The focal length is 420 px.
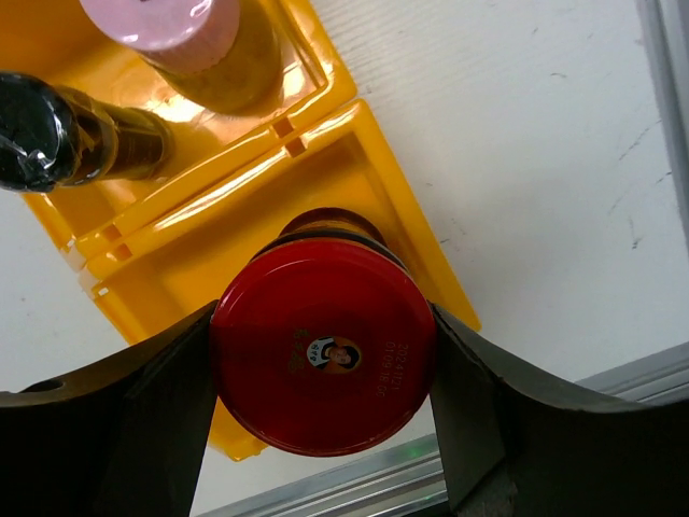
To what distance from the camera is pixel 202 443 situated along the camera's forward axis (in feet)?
0.400

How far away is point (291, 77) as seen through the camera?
0.240 meters

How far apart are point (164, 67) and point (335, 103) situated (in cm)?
6.6

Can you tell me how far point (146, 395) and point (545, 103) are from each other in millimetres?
260

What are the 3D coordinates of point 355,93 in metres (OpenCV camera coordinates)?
(0.005, -0.071, 0.174)

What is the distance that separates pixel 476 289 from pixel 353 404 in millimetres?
177

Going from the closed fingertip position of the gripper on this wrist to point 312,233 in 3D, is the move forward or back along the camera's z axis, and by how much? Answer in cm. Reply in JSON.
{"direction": "back", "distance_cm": 2.5}

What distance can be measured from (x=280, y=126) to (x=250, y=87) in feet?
0.194

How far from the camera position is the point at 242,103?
235mm

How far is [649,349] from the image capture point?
29.0cm

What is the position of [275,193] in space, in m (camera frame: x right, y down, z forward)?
(-0.042, -0.043, 0.254)

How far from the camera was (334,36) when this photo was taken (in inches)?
9.39

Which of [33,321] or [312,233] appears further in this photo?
[33,321]

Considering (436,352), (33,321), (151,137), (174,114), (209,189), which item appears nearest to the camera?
(436,352)

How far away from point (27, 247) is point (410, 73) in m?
0.259

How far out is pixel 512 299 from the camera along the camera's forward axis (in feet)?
0.913

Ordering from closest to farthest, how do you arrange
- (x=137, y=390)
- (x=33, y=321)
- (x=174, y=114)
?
(x=137, y=390), (x=174, y=114), (x=33, y=321)

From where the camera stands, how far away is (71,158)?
149 millimetres

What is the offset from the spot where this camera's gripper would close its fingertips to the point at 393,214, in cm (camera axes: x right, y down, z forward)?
(2.9, -4.0, 4.5)

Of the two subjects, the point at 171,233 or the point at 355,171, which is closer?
the point at 171,233

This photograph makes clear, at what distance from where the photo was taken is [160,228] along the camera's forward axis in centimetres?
18.3

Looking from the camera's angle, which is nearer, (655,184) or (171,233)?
(171,233)

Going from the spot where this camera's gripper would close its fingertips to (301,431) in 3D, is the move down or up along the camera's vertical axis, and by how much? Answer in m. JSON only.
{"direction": "down", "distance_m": 0.032}

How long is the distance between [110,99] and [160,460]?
22.3 centimetres

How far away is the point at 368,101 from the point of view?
24.7 cm

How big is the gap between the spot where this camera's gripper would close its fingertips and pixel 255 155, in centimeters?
7.5

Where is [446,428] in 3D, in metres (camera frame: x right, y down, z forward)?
(0.028, 0.046, 0.117)
